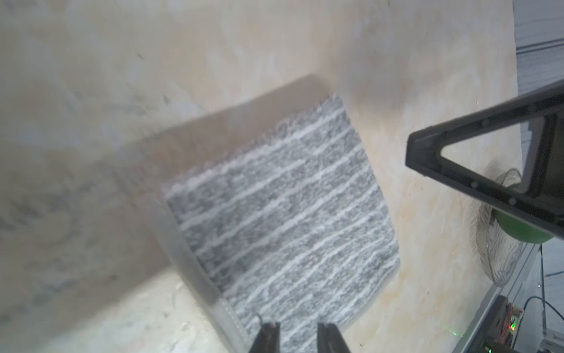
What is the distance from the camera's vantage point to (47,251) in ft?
0.30

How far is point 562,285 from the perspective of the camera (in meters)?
0.50

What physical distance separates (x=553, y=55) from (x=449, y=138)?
461mm

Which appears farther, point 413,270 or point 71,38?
point 413,270

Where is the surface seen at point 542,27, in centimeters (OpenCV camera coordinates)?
(39.7, -21.3, 36.4)

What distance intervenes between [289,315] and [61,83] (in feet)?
0.46

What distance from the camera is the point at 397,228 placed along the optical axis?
21.5cm

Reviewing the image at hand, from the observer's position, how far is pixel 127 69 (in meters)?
0.10

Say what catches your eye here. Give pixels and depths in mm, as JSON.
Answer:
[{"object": "tan table", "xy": [200, 38], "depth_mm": 119}, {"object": "square dishcloth", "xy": [283, 221], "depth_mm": 124}]

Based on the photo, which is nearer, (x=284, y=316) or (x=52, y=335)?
(x=52, y=335)

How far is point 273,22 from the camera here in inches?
5.47

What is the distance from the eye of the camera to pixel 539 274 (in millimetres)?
486

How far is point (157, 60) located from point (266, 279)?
109 mm

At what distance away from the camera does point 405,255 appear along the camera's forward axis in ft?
0.74

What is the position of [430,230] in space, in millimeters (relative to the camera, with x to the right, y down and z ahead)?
(156, 53, 247)

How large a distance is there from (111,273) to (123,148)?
0.05m

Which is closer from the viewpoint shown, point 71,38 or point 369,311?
point 71,38

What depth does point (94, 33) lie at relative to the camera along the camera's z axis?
0.10 m
